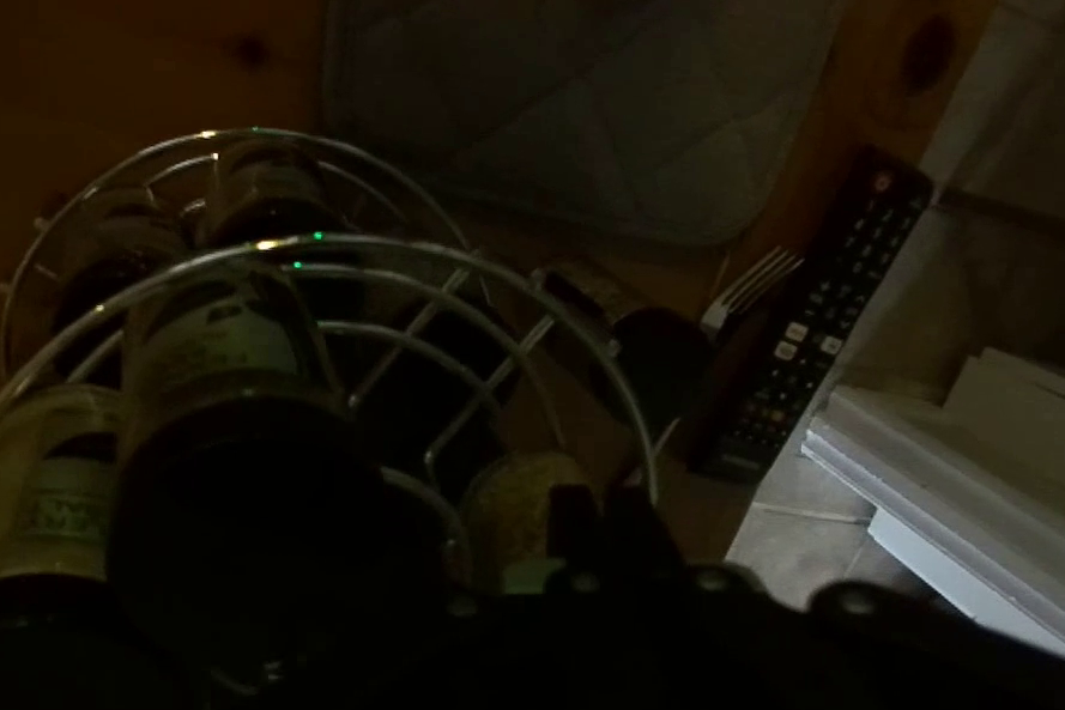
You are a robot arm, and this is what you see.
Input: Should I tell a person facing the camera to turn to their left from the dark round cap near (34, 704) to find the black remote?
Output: yes
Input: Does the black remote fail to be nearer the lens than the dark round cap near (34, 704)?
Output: yes
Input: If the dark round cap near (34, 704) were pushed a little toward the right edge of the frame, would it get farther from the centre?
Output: no
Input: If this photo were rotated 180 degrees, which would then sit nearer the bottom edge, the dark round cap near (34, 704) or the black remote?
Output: the black remote
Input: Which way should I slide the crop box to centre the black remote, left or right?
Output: right
